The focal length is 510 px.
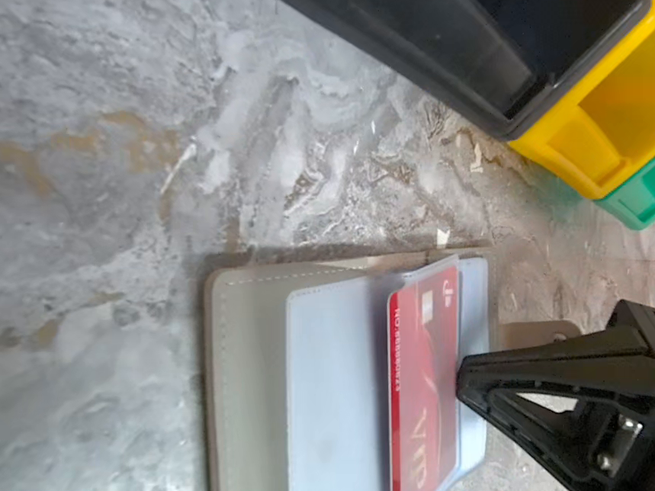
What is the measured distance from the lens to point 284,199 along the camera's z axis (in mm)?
160

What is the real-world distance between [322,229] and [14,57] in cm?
8.6

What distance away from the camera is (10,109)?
0.113 metres

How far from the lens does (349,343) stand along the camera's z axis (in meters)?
0.170

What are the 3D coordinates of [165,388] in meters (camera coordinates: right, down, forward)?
(-0.038, 0.033, 0.135)

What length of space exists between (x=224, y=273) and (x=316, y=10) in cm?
6.6

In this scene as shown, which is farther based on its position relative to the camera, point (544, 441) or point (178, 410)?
point (544, 441)

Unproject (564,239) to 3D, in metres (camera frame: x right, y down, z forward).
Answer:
(0.163, -0.004, 0.330)

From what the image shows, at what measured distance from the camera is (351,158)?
0.180m

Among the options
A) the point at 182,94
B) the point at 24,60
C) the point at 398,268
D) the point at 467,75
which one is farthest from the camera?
the point at 398,268

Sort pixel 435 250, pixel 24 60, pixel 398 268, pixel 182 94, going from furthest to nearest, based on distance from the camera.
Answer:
pixel 435 250, pixel 398 268, pixel 182 94, pixel 24 60

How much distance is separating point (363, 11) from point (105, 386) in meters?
0.102

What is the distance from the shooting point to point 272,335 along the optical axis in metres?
0.150

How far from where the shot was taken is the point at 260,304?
150 mm

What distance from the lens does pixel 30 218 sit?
0.116 m

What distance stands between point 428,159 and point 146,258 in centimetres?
12.2

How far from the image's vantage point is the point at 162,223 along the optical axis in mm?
134

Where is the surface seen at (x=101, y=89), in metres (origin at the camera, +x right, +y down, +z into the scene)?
(-0.047, -0.031, 0.125)

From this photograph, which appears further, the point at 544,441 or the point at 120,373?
the point at 544,441

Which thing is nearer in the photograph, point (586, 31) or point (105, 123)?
point (105, 123)

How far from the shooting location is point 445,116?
0.219 m

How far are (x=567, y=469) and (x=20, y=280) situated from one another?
19.9 centimetres

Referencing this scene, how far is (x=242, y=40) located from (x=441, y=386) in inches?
5.30
